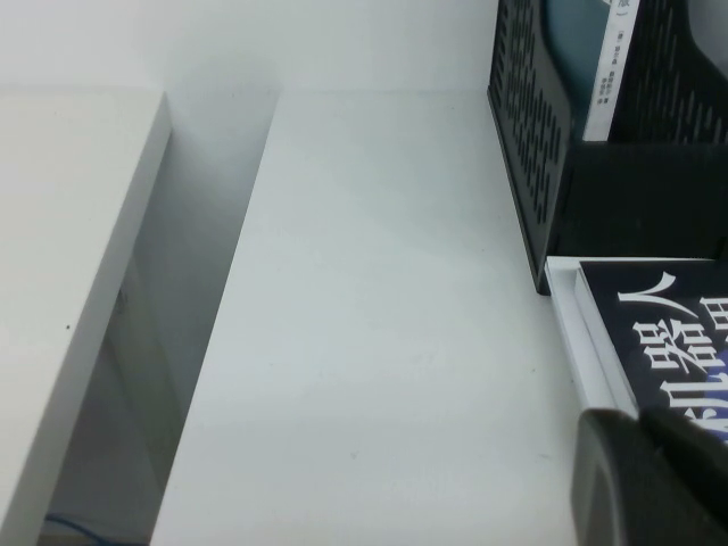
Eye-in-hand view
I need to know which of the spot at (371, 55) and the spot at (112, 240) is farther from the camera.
The spot at (371, 55)
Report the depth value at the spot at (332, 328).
365 mm
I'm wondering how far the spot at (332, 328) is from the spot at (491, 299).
91 mm
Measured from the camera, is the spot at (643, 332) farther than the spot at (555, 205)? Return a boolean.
False
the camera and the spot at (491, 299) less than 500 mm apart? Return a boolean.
True
